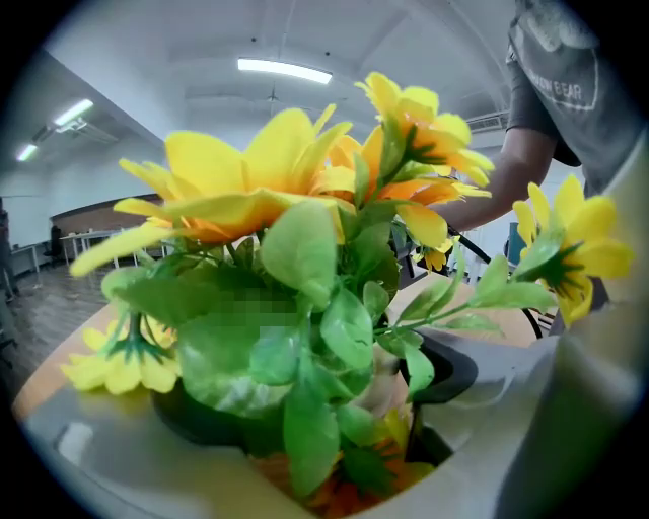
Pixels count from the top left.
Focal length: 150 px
From the camera, how far is pixel (240, 146)? (in feet) No need to be exact. Tell me briefly.
8 ft or so.
What's the distance to pixel (354, 135) from the camera position? (in feet) No need to be exact. Answer in a sentence.
It's about 10 ft away.
Does pixel (264, 121) lie beyond 5 ft of the camera? True or false?
True.
Using depth, how far is pixel (354, 135) from pixel (240, 146)? (in feet) No need to be exact. Tell me briefly.
Straight line: 8 ft.
Tell me the distance from the camera to pixel (230, 140). (in feet) No need to be exact. Tell me briefly.
Approximately 7 ft.
